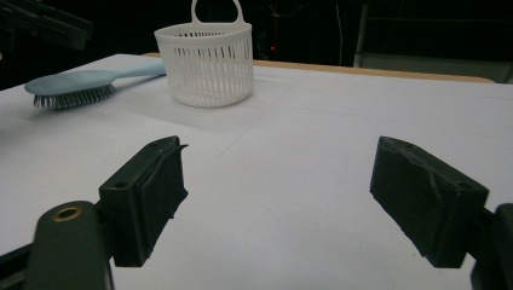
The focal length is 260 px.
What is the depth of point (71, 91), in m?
0.37
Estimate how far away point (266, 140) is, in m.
0.28
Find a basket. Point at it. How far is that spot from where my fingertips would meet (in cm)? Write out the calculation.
Where the fingertips would meet: pixel (276, 165), depth ≈ 11.2 cm
Basket: pixel (206, 50), depth ≈ 30.8 cm
Forward = object depth − fingertip depth = 30.8 − 11.2 = 19.6 cm
Right of the fingertips ≈ -6.7 cm
Down from the fingertips ≈ -12.1 cm
Total distance = √(forward² + right² + down²) = √(19.6² + (-6.7)² + (-12.1)²) = 24.0 cm
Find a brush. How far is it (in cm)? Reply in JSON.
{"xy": [74, 88], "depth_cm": 37.2}
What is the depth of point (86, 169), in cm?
26.1
